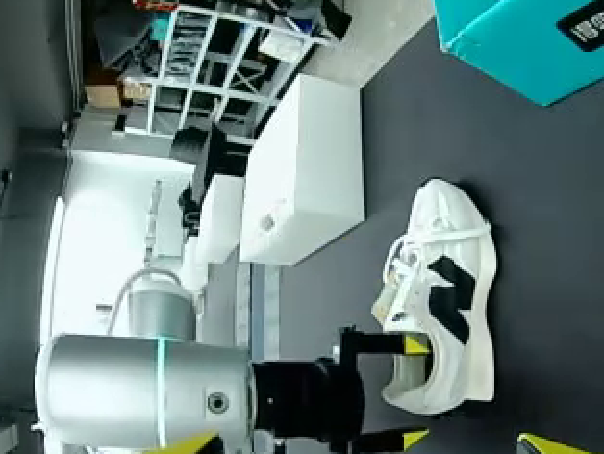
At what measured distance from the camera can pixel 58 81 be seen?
4.048 meters

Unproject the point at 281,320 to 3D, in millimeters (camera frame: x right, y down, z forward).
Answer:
(-59, 256, 1098)

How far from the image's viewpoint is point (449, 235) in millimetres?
430

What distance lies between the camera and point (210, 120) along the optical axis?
16.655 feet

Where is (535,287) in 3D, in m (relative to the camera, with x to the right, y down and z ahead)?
(0.244, 0.058, 0.369)

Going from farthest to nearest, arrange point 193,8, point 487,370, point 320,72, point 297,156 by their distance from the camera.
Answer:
point 320,72 > point 193,8 > point 297,156 > point 487,370

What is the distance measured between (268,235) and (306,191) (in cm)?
16.0

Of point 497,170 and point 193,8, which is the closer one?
point 497,170

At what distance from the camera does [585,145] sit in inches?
13.10

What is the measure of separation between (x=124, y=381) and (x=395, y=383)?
0.953 ft

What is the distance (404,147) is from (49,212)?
5040 mm

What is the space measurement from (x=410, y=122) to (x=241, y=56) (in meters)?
3.711

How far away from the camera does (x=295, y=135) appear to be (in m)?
0.742

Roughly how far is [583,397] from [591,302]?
0.092 meters

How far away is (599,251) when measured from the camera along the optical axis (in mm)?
304

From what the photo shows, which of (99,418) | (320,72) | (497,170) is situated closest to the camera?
(99,418)

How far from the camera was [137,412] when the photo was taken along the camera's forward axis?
0.271 m

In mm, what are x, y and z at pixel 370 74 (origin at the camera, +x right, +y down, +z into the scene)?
(424, -1053, 2592)

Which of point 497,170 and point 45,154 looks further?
point 45,154

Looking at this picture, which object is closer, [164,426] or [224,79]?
[164,426]

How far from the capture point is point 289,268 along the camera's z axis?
1.083m

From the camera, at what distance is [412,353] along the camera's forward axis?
1.345 ft

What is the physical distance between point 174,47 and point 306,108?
3345 millimetres
